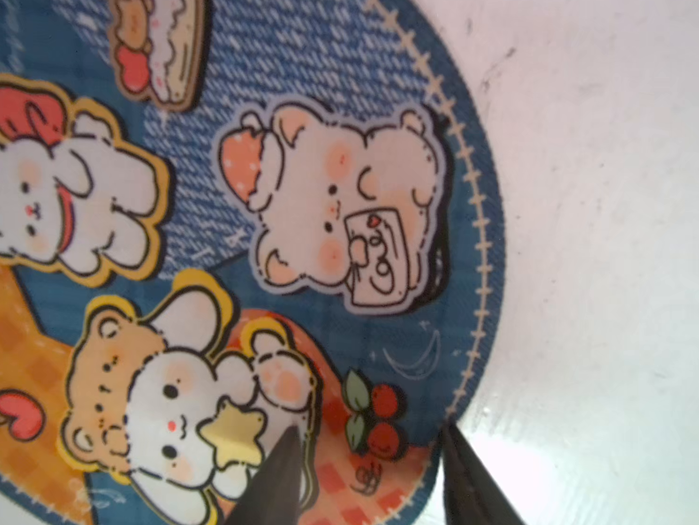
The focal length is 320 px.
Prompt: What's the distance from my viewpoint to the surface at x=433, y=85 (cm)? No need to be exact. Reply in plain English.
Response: The surface at x=433, y=85 is at a depth of 8cm.

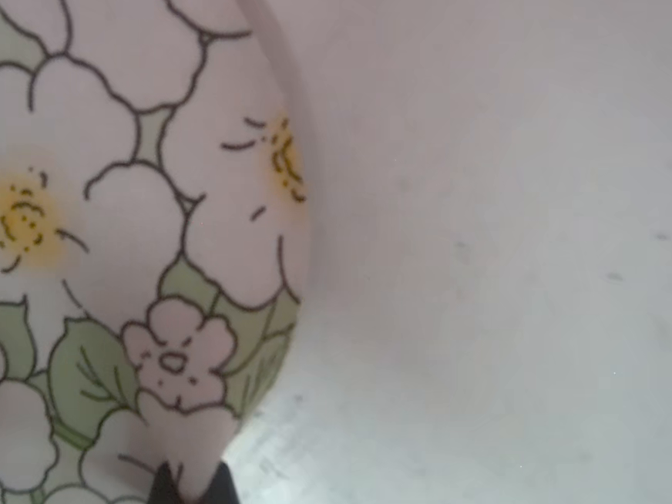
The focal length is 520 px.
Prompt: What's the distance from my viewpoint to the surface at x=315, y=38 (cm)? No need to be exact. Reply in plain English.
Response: The surface at x=315, y=38 is at a depth of 9cm.

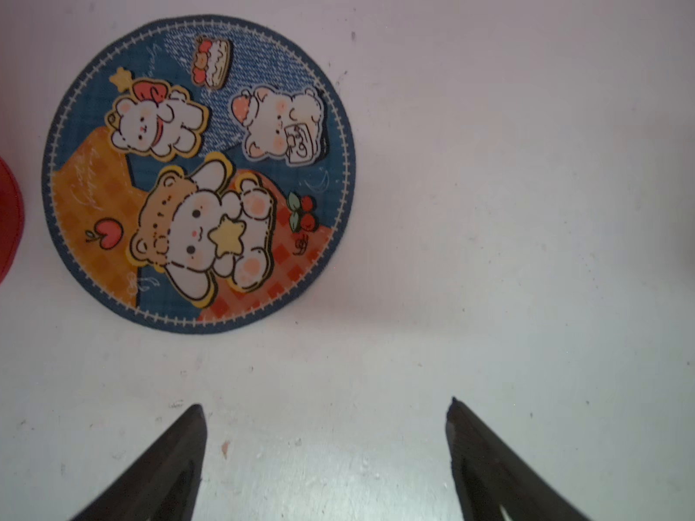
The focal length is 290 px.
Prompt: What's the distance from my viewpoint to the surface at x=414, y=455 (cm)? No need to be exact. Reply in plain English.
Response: The surface at x=414, y=455 is at a depth of 17cm.

